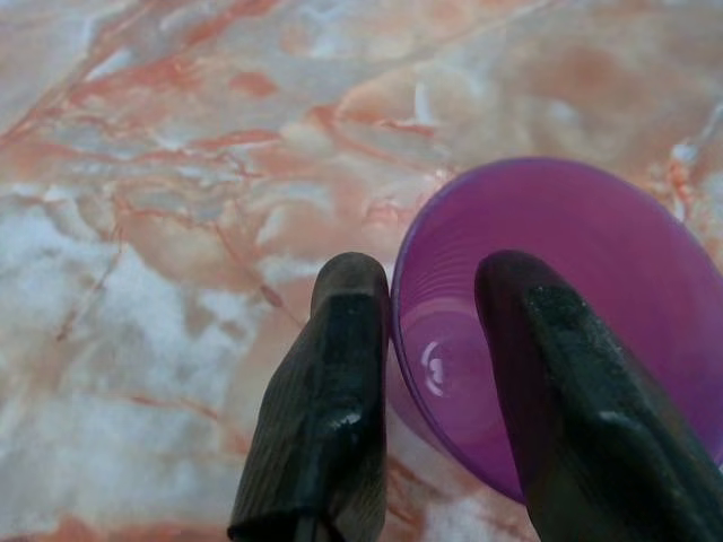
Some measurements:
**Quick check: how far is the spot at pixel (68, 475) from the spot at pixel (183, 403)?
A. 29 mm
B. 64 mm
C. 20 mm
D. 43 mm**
D. 43 mm

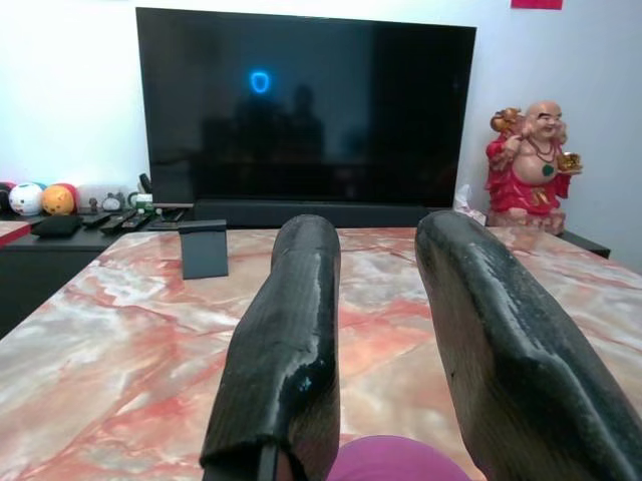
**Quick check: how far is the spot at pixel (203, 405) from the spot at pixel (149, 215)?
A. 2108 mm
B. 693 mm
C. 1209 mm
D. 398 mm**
C. 1209 mm

